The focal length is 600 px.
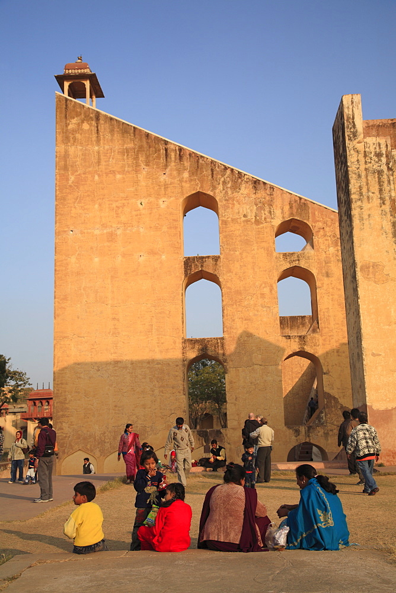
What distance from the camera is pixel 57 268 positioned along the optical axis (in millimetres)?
18812

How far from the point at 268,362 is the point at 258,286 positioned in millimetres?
2323

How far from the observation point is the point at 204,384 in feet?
120

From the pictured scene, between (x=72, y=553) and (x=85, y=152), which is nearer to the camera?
(x=72, y=553)

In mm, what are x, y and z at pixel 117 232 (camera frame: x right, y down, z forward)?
(-2518, -1998, 18891)

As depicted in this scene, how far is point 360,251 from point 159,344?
23.4ft

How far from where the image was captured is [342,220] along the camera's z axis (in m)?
14.3

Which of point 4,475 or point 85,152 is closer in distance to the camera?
point 4,475

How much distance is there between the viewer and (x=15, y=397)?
3947 cm

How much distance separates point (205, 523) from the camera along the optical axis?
4.90 meters

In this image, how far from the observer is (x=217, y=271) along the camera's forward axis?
1847cm

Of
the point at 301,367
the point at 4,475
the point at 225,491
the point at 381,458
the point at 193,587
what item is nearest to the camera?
the point at 193,587

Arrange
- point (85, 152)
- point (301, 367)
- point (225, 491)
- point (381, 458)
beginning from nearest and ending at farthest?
1. point (225, 491)
2. point (381, 458)
3. point (85, 152)
4. point (301, 367)

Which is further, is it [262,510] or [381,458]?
[381,458]

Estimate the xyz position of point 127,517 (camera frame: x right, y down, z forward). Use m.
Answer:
(-0.88, 2.78, 7.56)

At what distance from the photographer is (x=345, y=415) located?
10.9 m

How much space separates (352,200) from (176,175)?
7.33 meters

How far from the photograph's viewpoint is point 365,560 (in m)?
4.34

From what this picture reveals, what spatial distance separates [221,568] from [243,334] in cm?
1382

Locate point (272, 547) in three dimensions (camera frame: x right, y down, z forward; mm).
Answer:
(615, 2059, 4941)

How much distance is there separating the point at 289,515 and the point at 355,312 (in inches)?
338

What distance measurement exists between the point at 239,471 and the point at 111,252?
46.7ft

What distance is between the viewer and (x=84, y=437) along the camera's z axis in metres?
17.5
